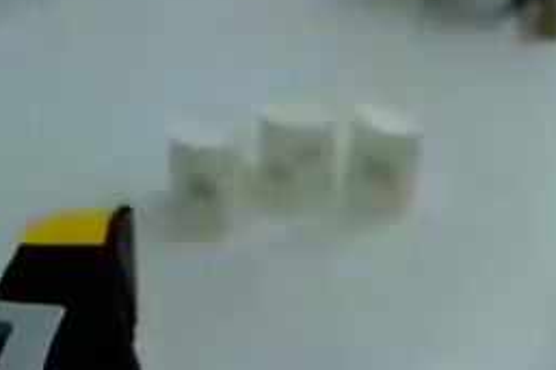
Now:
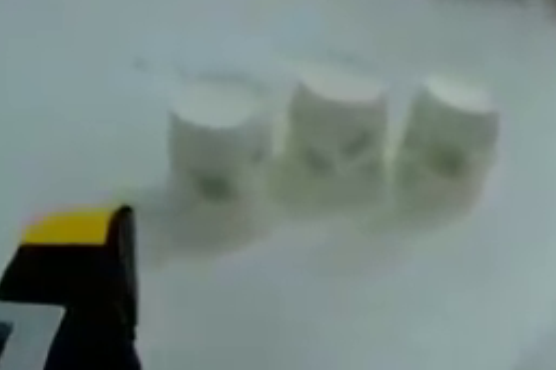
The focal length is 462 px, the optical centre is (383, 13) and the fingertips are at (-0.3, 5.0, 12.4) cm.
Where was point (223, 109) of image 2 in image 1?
[221, 135]
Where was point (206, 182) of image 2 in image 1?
[208, 199]
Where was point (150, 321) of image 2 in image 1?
[148, 323]
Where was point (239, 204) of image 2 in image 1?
[234, 218]
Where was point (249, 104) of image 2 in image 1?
[245, 134]
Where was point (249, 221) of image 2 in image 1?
[244, 233]
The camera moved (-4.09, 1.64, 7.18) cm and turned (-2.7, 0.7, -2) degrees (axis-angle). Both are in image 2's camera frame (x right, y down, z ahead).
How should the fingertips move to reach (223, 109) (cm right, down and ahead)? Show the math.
In image 1: (221, 135)
Lens distortion: too large to triangulate
Depth by eye ≈ 21.5 cm
Right of the camera ≈ -7.9 cm
Down from the camera ≈ 4.7 cm
From the fingertips = (right, down, depth) - fingertips = (-7.9, 4.7, 21.5) - (-0.3, 5.0, 12.4) = (-7.6, -0.3, 9.1) cm
Would the fingertips close on that exact spot? no
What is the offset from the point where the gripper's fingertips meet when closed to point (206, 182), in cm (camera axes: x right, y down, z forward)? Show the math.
In image 1: (208, 199)
Lens distortion: too large to triangulate
Depth by eye ≈ 20.9 cm
Right of the camera ≈ -8.9 cm
Down from the camera ≈ 8.5 cm
From the fingertips = (right, down, depth) - fingertips = (-8.9, 8.5, 20.9) - (-0.3, 5.0, 12.4) = (-8.6, 3.5, 8.5) cm
Would the fingertips close on that exact spot? no
